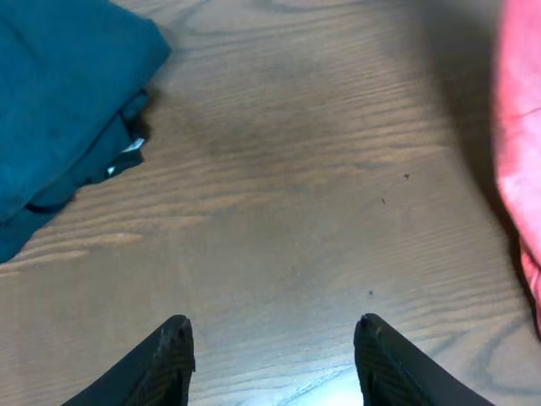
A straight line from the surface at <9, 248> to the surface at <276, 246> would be 27 cm long.
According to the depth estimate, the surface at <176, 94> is 43 cm from the camera.
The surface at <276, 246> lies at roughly 38 cm from the camera.
